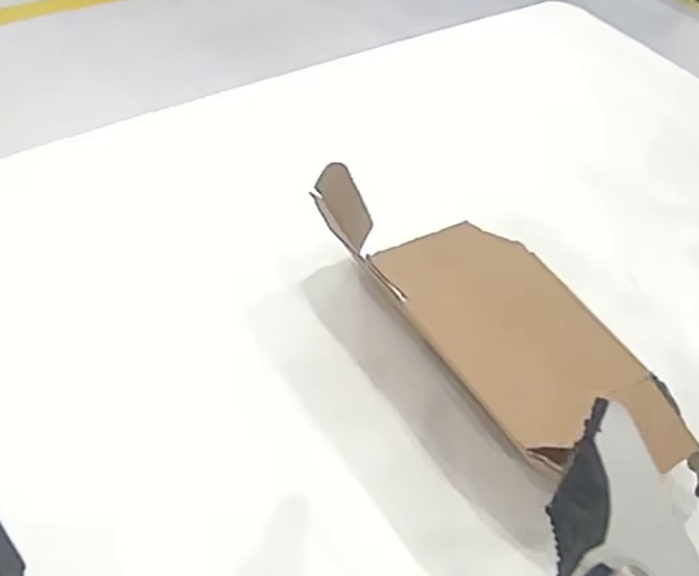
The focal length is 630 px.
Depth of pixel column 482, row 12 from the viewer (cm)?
237.7 centimeters
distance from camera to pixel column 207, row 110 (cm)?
44.8 centimeters
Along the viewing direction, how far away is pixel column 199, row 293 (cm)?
32.7 centimeters
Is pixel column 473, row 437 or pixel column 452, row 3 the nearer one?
pixel column 473, row 437
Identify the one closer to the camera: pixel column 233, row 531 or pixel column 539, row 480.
pixel column 233, row 531
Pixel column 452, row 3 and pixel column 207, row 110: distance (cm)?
216.5 centimeters
